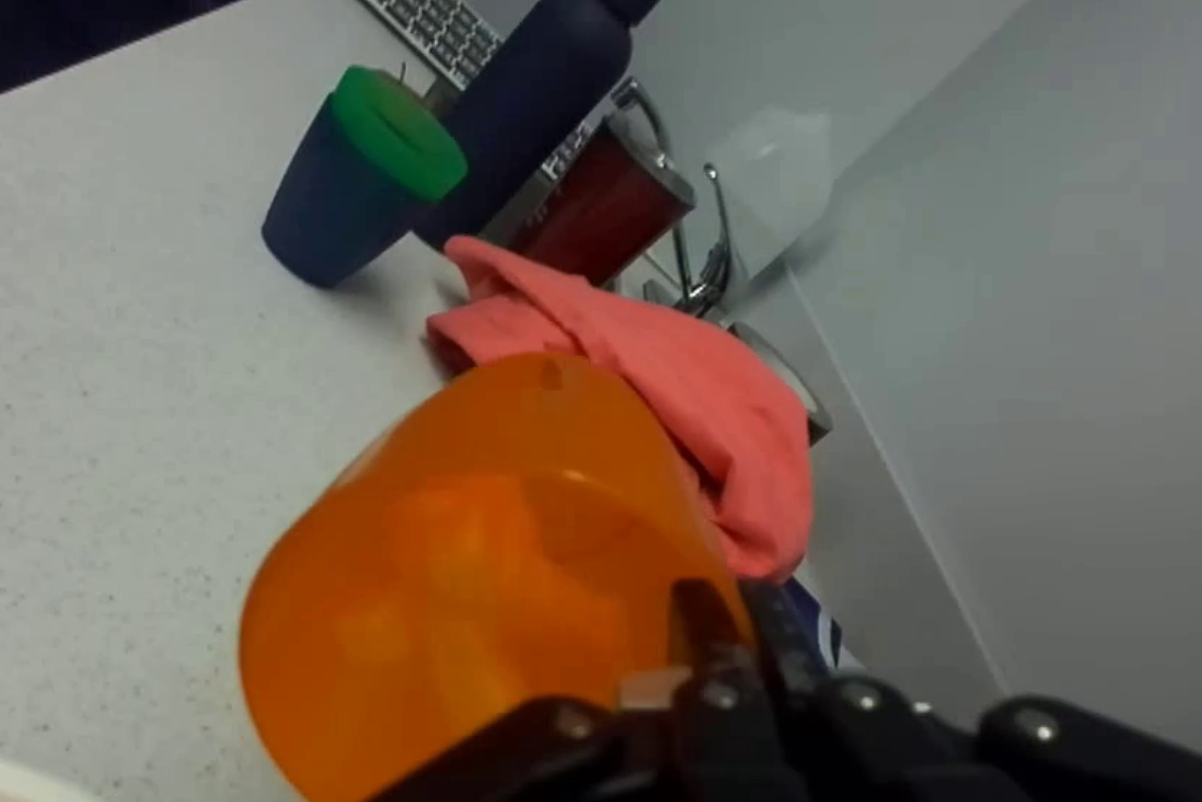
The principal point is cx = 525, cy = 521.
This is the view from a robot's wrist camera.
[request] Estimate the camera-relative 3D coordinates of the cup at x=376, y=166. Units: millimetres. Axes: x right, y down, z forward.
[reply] -73, -175, 524
